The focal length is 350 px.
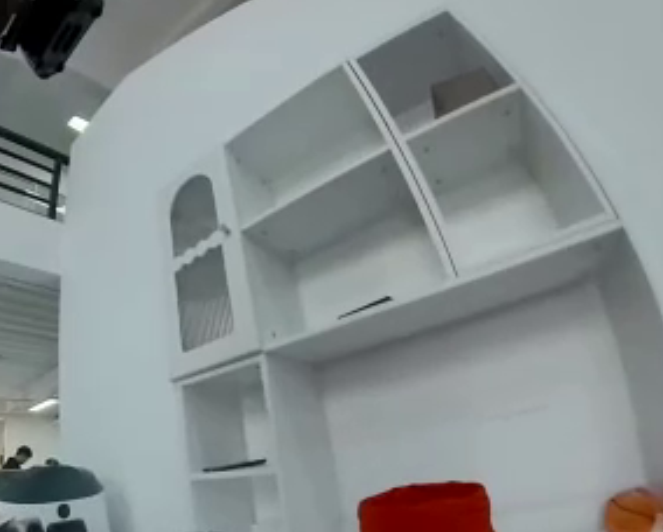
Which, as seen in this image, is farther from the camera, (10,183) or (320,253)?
(10,183)

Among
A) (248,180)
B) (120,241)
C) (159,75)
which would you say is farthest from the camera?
(159,75)

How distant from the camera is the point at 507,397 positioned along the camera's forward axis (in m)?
0.709

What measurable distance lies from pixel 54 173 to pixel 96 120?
0.575 m

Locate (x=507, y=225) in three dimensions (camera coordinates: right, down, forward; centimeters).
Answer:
(40.4, -10.2, 84.2)

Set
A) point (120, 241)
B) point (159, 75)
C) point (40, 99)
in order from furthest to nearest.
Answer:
point (40, 99) > point (159, 75) > point (120, 241)

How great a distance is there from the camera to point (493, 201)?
87.4 centimetres

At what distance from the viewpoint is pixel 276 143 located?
1019 mm

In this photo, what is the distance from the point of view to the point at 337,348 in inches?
31.38

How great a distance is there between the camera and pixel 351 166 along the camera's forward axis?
0.771m

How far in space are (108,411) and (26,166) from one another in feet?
7.833

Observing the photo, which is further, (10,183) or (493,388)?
(10,183)

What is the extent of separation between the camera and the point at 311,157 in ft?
3.554

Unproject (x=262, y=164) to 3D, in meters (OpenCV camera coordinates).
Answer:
(-0.192, -0.305, 1.055)

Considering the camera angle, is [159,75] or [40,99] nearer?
[159,75]

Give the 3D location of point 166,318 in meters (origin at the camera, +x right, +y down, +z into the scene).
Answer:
(-0.429, 0.128, 0.855)

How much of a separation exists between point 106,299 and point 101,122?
159.5cm

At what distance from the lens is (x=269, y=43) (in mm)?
1473

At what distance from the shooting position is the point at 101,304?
4.893ft

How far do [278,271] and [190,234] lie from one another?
268mm

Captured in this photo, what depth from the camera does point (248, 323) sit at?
736 millimetres

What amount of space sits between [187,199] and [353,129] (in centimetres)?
51.3

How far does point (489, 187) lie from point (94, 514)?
154.8 centimetres
